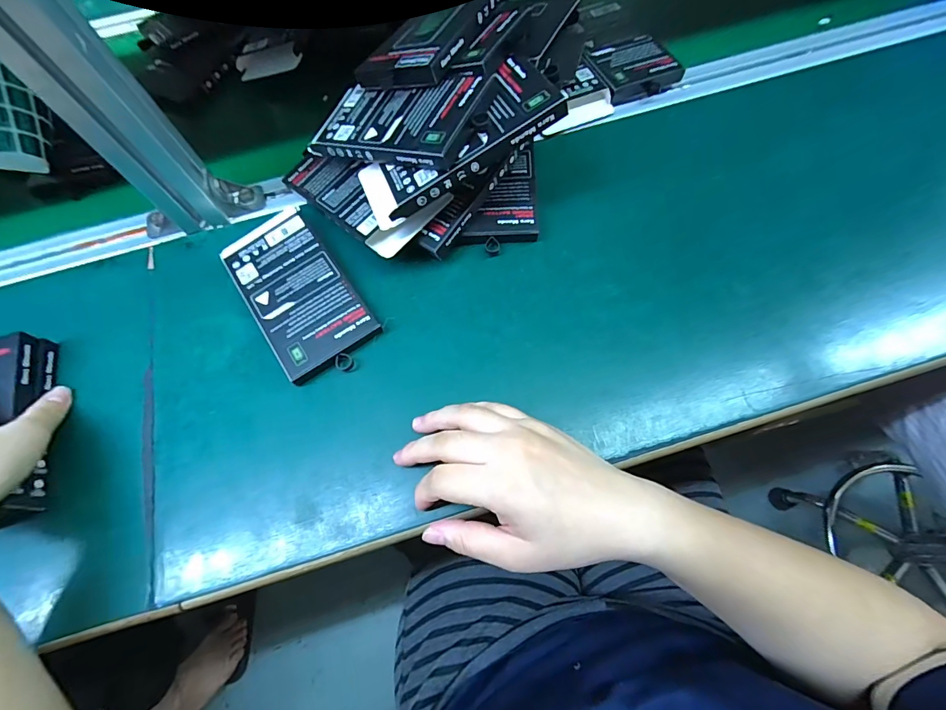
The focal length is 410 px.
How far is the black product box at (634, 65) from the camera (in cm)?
41.6
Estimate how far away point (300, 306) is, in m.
0.33
